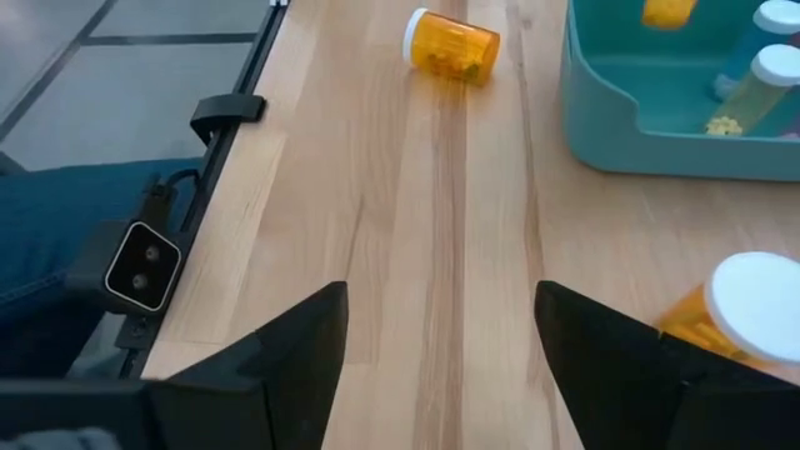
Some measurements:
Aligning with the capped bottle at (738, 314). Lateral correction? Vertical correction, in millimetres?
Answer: 120 millimeters to the right, 31 millimeters down
